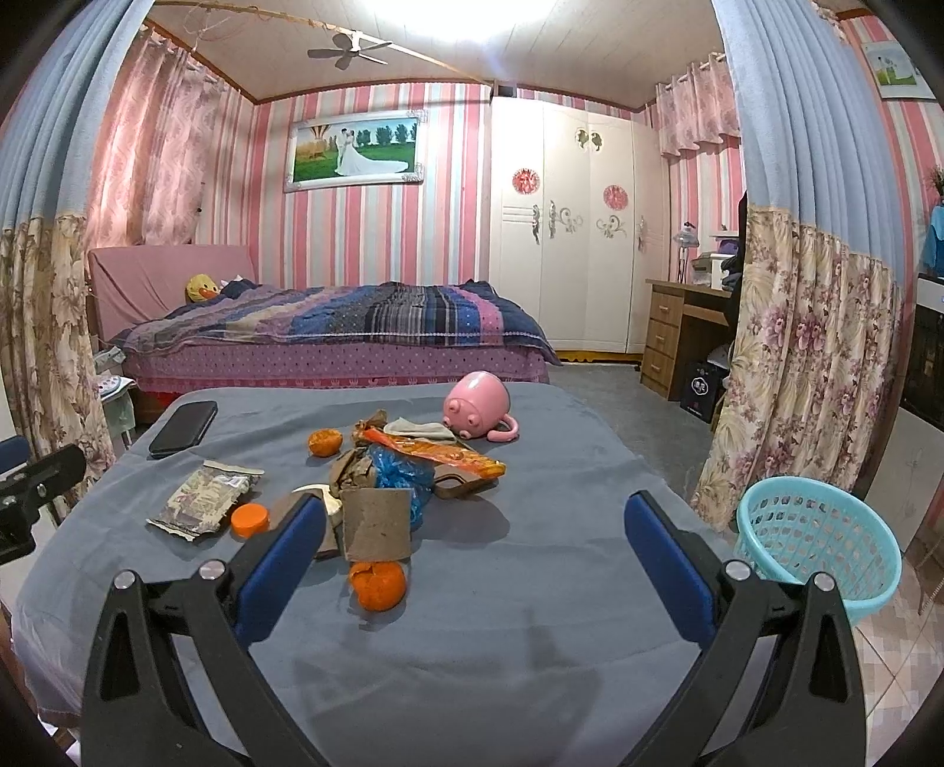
In top-left-origin pixel coordinates, is the y of the pink piglet-shaped cup minus the y of the cardboard square negative or positive?
Answer: Negative
Under the convention that brightness falls off with distance from the lens in a depth image, which object shows up more brightly, the pink piglet-shaped cup or the peeled tangerine @ 379,584?
Answer: The peeled tangerine
If depth keying removed only the more distant of the pink piglet-shaped cup and the peeled tangerine @ 379,584, would the peeled tangerine @ 379,584 stay in the picture?
Answer: Yes
